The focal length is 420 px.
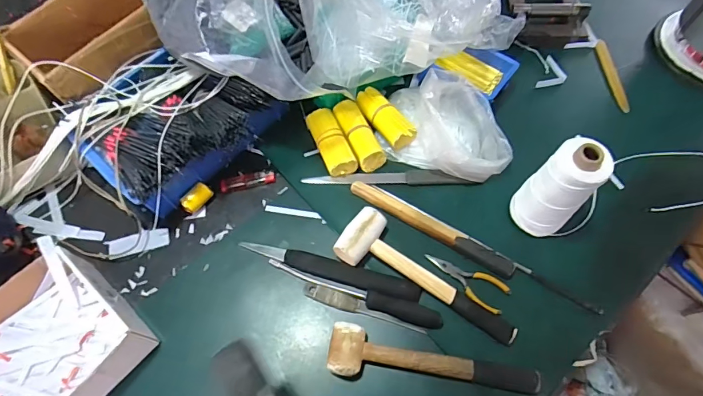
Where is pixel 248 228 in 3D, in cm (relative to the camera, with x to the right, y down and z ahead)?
(-15.8, 4.6, 64.4)

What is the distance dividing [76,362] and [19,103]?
15.51 inches

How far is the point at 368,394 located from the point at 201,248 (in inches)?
12.53

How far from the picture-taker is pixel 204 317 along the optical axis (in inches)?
22.71

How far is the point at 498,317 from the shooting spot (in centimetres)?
56.5

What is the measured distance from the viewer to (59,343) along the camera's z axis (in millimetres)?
542

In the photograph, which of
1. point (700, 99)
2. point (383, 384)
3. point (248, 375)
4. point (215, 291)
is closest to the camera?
point (248, 375)

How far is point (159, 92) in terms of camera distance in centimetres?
61.4

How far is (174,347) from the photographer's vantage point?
563mm

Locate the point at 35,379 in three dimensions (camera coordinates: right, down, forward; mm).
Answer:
(-398, 229, 527)

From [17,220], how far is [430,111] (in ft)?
2.194

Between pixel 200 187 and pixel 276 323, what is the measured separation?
0.239 metres

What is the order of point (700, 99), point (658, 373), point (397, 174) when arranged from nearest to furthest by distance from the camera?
point (397, 174) → point (700, 99) → point (658, 373)

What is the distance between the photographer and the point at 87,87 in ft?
2.105

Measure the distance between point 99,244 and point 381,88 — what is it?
527 millimetres

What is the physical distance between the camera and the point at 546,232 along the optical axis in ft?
2.028

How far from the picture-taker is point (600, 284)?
59.0 centimetres

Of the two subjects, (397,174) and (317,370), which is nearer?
(317,370)

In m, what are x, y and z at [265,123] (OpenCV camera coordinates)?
(-0.147, -0.127, 0.715)

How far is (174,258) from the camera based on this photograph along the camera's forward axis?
62.6cm

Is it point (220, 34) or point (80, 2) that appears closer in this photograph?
point (220, 34)

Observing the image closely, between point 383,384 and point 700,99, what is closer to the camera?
point 383,384

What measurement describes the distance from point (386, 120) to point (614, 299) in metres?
0.415
